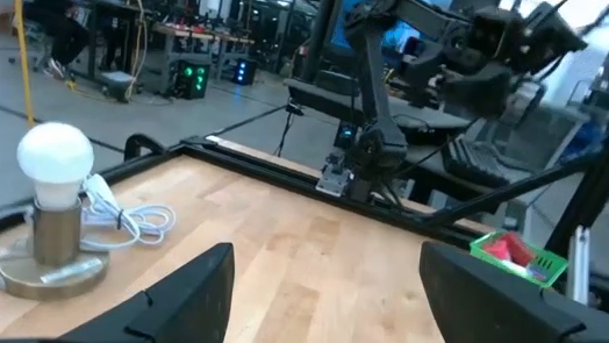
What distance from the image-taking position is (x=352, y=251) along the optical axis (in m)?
0.574

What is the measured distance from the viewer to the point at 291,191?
2.419 feet

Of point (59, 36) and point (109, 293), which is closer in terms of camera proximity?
point (109, 293)

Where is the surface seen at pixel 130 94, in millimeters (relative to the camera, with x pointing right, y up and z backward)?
(-2104, 926, -4510)

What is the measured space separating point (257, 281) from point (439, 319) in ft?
1.217

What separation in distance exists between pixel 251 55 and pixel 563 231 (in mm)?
5328

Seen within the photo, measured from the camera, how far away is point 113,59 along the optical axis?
4575mm

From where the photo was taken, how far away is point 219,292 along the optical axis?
88 millimetres

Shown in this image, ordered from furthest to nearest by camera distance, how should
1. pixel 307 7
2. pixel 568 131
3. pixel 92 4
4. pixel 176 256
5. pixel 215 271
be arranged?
pixel 307 7 → pixel 92 4 → pixel 568 131 → pixel 176 256 → pixel 215 271

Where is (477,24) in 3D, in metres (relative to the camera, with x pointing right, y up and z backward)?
(0.217, 0.184, -0.488)

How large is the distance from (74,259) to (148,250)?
0.090 m

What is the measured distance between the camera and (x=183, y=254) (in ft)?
1.485

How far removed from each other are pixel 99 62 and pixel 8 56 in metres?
1.083

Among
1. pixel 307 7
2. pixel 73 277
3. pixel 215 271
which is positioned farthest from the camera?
pixel 307 7

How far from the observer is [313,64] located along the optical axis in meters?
1.241

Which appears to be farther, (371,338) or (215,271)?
(371,338)

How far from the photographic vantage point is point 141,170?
637mm

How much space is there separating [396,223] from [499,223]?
1.085 ft

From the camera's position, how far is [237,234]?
1.746 feet

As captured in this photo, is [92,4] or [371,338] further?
[92,4]

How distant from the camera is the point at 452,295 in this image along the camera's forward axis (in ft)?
0.290

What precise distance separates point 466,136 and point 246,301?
1.242 m

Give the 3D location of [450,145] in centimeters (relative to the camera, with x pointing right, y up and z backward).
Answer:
(41.8, 7.2, -110.0)
